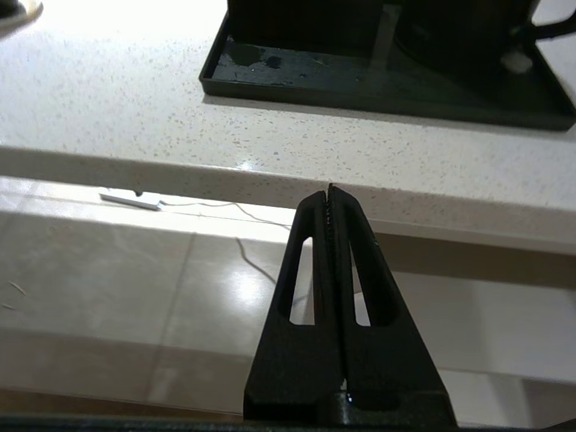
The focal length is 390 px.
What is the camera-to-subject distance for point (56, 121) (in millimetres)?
296

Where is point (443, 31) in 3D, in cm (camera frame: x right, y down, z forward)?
(15.5, -18.5, 37.9)

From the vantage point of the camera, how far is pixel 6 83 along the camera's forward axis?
1.059 feet

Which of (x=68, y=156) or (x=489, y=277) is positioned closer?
(x=68, y=156)

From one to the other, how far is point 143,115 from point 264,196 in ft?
0.378

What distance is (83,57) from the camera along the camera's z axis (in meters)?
0.347

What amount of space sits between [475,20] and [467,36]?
0.056 feet

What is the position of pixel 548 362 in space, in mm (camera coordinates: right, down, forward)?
(463, 260, 664)

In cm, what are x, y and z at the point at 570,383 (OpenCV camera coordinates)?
(49.4, 29.2, 65.1)

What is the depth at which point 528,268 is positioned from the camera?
75.0 centimetres

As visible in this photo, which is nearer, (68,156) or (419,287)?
(68,156)

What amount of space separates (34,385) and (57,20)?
95.6cm

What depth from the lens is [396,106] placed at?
0.338 meters

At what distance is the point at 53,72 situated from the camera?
1.095ft

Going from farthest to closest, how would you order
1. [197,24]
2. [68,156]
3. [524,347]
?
[524,347]
[197,24]
[68,156]

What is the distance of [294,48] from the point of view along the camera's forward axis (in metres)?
0.397

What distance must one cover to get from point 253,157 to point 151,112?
3.73 inches

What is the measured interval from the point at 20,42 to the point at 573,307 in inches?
36.49

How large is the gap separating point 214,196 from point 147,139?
2.54 inches

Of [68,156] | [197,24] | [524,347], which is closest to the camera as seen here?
[68,156]

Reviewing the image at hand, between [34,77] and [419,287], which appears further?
[419,287]

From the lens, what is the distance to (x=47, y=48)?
355 mm

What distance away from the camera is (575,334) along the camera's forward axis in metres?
0.685
